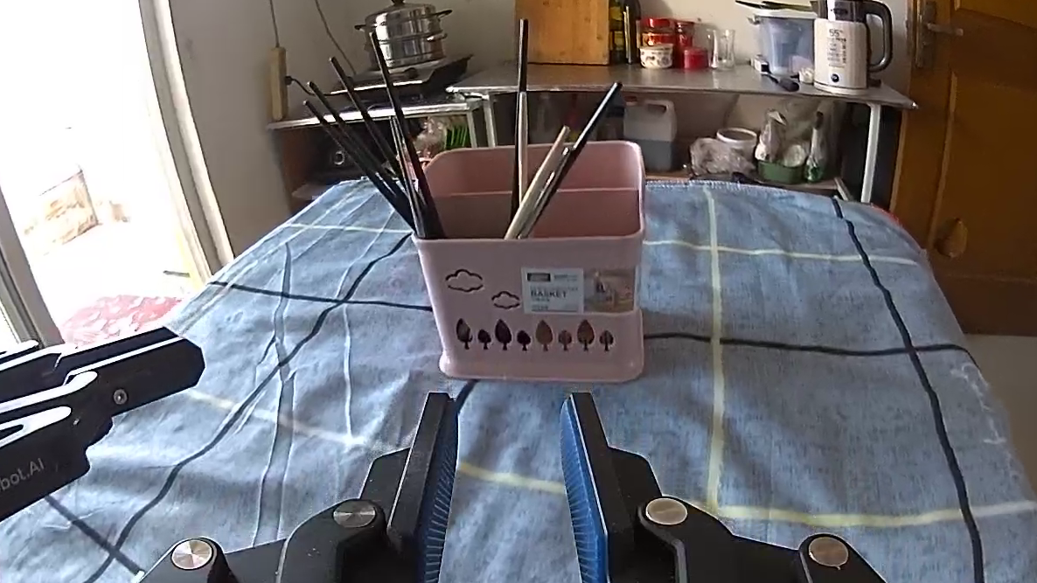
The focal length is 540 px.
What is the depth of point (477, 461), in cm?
31.1
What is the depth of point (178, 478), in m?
0.30
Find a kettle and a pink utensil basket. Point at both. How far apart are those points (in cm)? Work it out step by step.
Kettle: at (845, 65), depth ≈ 100.2 cm
Pink utensil basket: at (544, 306), depth ≈ 34.7 cm
Gap in the image plane ≈ 92.2 cm
Depth gap = 100.2 - 34.7 = 65.5 cm
Total distance = √(gap in the image plane² + depth gap²) = √(92.2² + 65.5²) = 113.1 cm
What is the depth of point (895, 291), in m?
0.39
